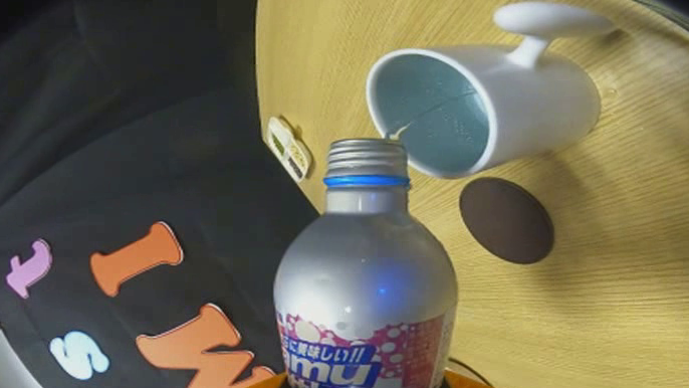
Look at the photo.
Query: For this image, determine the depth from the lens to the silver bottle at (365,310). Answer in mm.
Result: About 87 mm.
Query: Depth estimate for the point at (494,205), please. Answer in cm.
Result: I'd say 22.7 cm.
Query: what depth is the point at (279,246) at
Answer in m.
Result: It's roughly 0.681 m from the lens.
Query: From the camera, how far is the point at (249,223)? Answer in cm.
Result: It's about 67.8 cm away.
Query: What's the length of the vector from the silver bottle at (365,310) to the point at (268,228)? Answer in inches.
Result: Straight line: 24.5 in.
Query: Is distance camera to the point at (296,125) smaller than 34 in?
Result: Yes.
